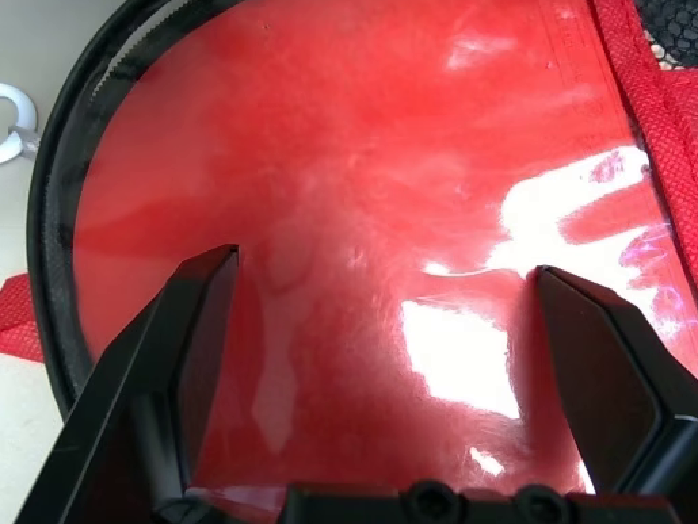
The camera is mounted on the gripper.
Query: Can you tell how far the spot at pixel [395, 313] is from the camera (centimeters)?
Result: 13.8 cm
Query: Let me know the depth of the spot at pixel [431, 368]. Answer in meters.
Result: 0.136 m
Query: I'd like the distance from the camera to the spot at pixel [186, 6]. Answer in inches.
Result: 6.4 in
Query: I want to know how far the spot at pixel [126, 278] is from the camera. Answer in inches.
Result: 5.6 in
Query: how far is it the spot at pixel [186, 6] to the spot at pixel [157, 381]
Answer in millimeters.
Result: 129 mm
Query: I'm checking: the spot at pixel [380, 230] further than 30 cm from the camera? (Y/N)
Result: N
